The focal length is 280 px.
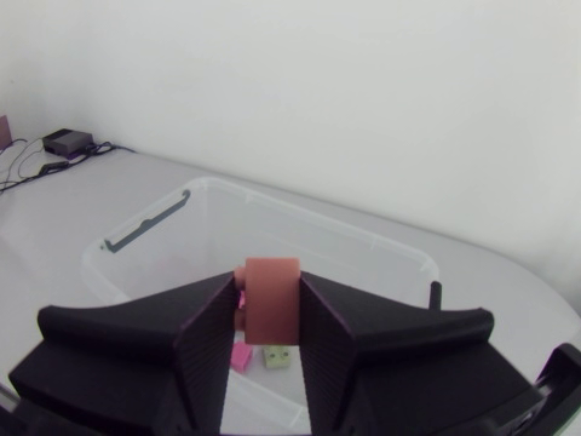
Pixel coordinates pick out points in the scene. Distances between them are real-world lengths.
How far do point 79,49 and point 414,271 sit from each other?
3.672 feet

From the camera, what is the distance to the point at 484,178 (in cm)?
49.5

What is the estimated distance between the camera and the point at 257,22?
1.542ft

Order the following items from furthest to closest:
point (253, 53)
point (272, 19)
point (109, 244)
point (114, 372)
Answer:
point (253, 53)
point (272, 19)
point (109, 244)
point (114, 372)

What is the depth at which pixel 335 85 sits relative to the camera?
504 mm

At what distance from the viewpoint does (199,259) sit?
1.131 ft

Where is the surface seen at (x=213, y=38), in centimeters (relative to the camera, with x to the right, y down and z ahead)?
(-16.9, -40.8, 51.2)

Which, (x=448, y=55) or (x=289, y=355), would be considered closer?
(x=289, y=355)

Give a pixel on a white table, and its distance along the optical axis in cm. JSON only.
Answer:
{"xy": [40, 236], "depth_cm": 40.0}

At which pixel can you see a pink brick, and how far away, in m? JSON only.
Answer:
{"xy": [241, 356], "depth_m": 0.293}

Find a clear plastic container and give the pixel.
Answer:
(316,242)

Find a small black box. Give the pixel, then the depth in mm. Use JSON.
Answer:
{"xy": [75, 141], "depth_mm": 684}

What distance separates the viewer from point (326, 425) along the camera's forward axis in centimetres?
5.6

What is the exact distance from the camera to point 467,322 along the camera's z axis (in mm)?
43

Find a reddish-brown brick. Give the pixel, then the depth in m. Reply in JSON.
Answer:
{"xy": [271, 308], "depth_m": 0.094}

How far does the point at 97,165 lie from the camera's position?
67.0cm

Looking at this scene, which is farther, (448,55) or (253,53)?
(253,53)

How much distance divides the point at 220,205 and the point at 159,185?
0.39 m

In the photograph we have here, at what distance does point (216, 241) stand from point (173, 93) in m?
0.49

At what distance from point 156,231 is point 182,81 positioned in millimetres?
497

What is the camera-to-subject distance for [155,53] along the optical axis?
0.56 metres

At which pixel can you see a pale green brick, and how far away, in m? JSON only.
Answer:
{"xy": [280, 356], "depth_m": 0.312}

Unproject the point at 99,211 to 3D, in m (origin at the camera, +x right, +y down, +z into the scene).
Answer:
(-0.418, -0.010, 0.502)
